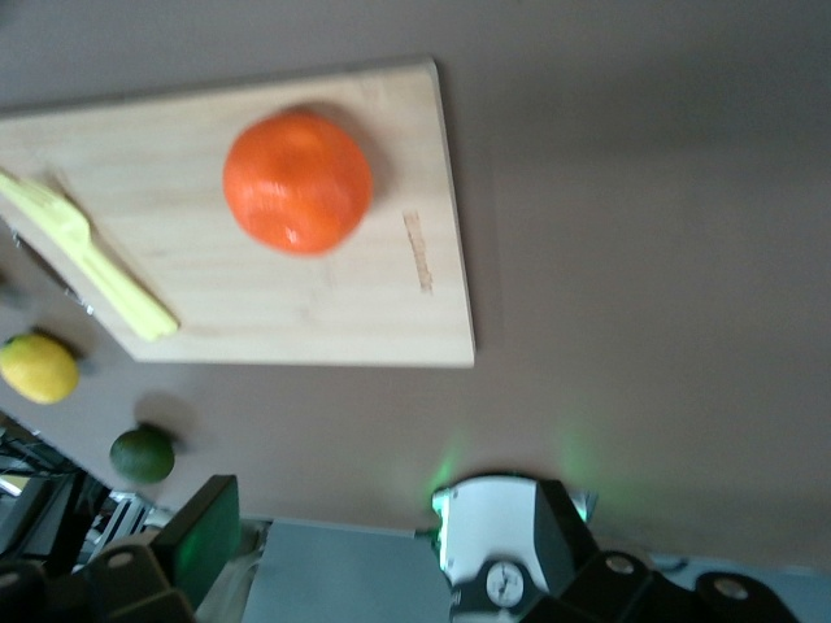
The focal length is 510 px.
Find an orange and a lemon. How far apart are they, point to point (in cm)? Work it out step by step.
Orange: pixel (300, 178), depth ≈ 23.9 cm
Lemon: pixel (40, 366), depth ≈ 48.6 cm
Gap in the image plane ≈ 33.3 cm
Depth gap = 48.6 - 23.9 = 24.7 cm
Total distance = sqrt(gap in the image plane^2 + depth gap^2) = sqrt(33.3^2 + 24.7^2) = 41.5 cm
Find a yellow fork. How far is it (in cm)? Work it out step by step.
Pixel: (92, 260)
Edges: (20, 179), (168, 336)
Apparent size = sqrt((168 - 20)^2 + (336 - 179)^2) = 216 px
True size ≈ 15.4 cm
Depth = focal length * true size / apparent size = 510 * 15.4 / 216 = 36.4 cm
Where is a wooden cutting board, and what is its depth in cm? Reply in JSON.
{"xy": [338, 305], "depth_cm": 38.7}
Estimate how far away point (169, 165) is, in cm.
31.0
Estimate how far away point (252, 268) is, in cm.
36.8
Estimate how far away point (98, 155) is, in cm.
31.1
